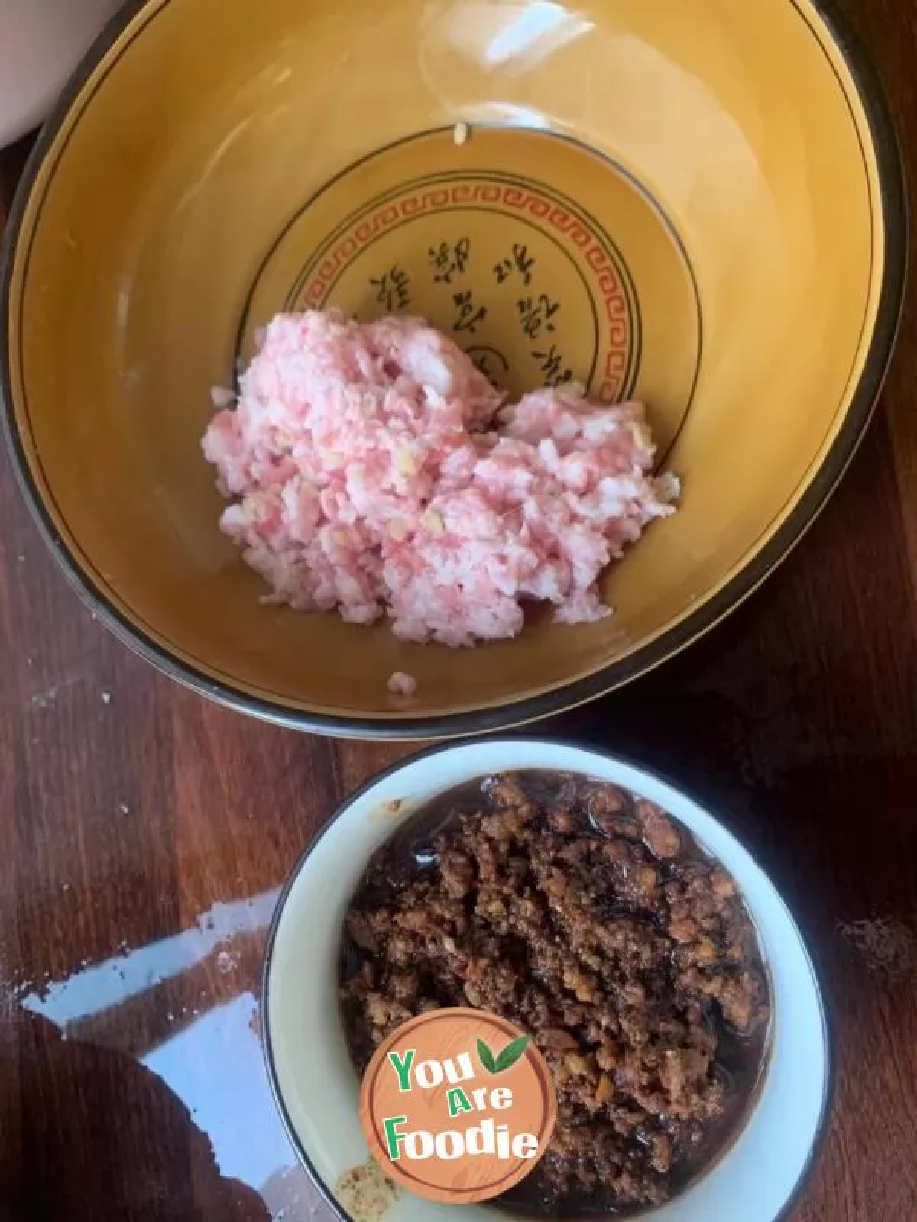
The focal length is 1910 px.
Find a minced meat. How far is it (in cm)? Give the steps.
Pixel: (573, 972)
Opposite edges: (421, 813), (726, 1137)
Apparent span = √((726 - 421)² + (1137 - 813)²) = 445 px
Real span ≈ 9.7 cm
Distance from the camera = focal length × real span / apparent span = 1910 × 9.7 / 445 = 41.6 cm
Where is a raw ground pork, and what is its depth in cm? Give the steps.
Pixel: (424, 480)
Opposite edges: (208, 429), (639, 535)
Apparent span = √((639 - 208)² + (535 - 429)²) = 444 px
Real span ≈ 10.2 cm
Distance from the camera = focal length × real span / apparent span = 1910 × 10.2 / 444 = 43.9 cm
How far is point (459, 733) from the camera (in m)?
0.402
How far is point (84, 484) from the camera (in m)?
0.452
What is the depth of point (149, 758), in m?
0.466
